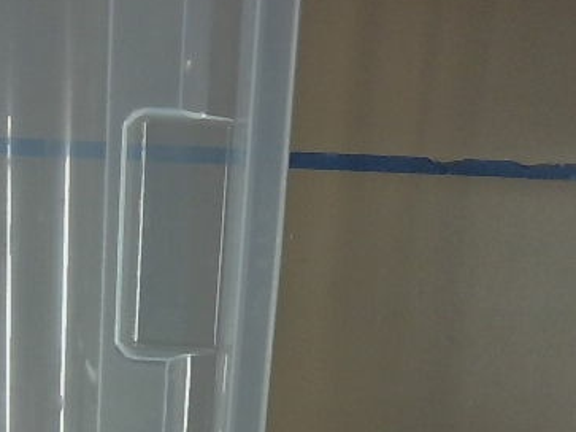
Seen from the camera, point <102, 243> lies at a depth of 43.2 centimeters.
Seen from the camera, point <438, 343> lies at a depth of 47.8 centimeters.
Seen from the camera, point <100, 364> lies at a depth of 44.3 centimeters.
Seen from the camera, point <554, 237> lies at a depth of 47.9 centimeters.
Seen from the camera, point <0, 358> lies at a depth of 43.2 centimeters.
Seen from the camera, point <19, 366> lies at a depth of 43.5 centimeters.
The z-distance from the camera to point <360, 73> is 44.3 centimeters.
